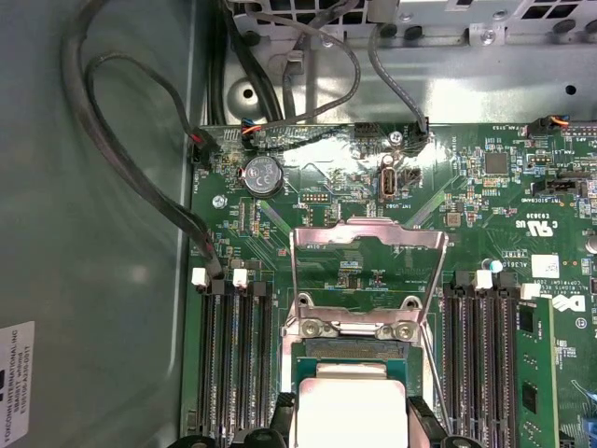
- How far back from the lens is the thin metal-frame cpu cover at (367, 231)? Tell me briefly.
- About 14.2 cm.
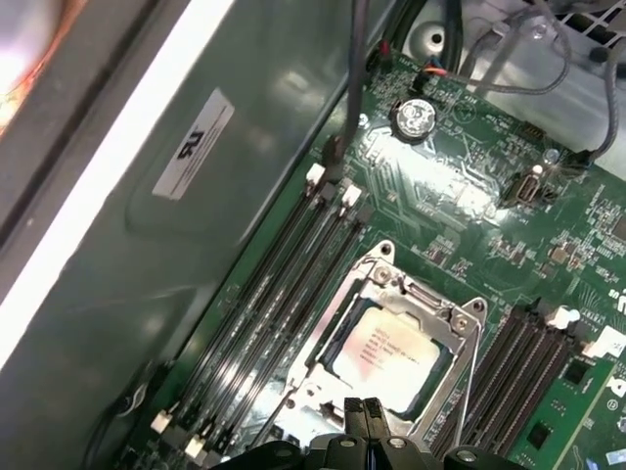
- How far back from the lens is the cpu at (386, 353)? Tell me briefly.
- About 19.1 cm.
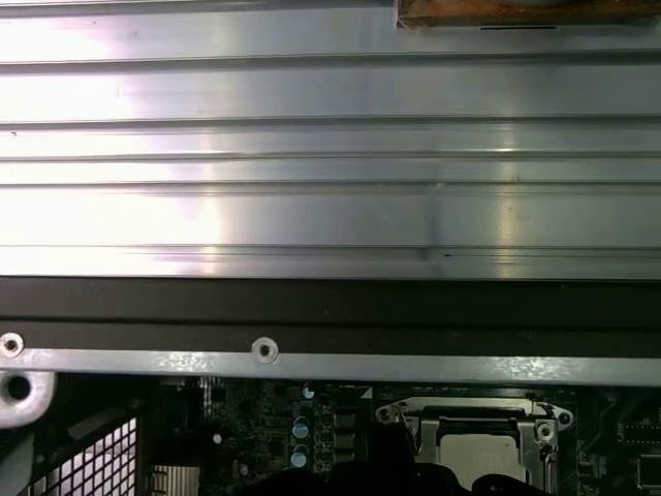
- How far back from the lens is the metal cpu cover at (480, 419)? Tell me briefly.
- About 21.3 cm.
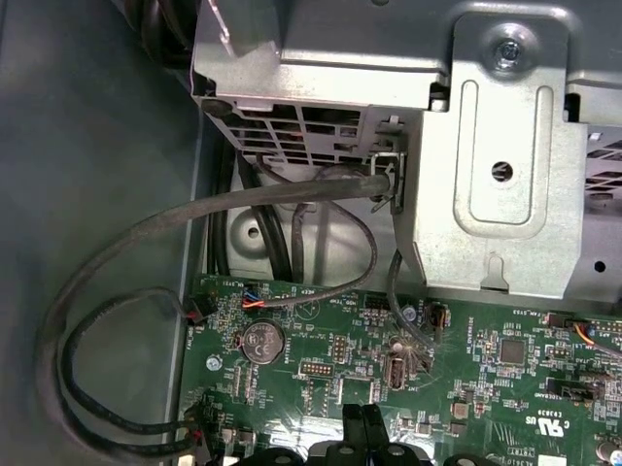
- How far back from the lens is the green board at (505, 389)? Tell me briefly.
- About 18.6 cm.
